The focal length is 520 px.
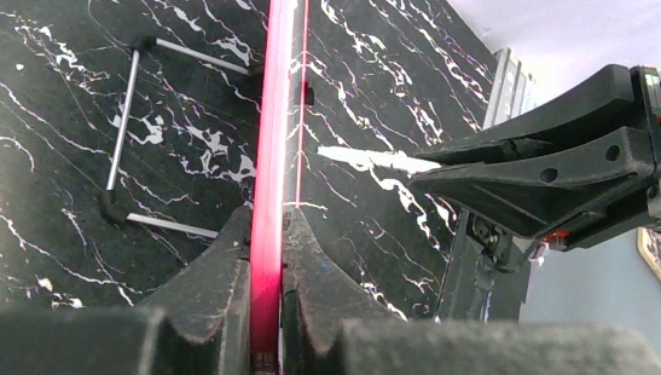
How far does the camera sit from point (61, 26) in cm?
35.6

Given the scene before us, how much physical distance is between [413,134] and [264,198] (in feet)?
1.693

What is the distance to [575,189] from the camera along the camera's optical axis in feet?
0.920

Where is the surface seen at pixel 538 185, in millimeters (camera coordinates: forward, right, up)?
(289, 109, 2)

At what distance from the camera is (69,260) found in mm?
314

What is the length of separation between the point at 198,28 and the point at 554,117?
29.9 centimetres

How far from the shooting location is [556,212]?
11.76 inches

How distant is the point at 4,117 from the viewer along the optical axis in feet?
1.022

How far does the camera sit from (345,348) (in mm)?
35

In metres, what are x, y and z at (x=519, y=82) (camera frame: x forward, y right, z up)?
(0.834, 0.289, 0.163)

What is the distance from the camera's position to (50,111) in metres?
0.333

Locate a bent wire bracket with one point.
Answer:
(121, 132)

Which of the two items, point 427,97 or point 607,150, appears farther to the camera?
point 427,97

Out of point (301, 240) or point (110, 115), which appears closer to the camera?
point (301, 240)

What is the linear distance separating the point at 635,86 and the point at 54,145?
0.337 m

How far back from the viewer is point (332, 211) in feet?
1.576

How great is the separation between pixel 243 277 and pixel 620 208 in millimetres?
243
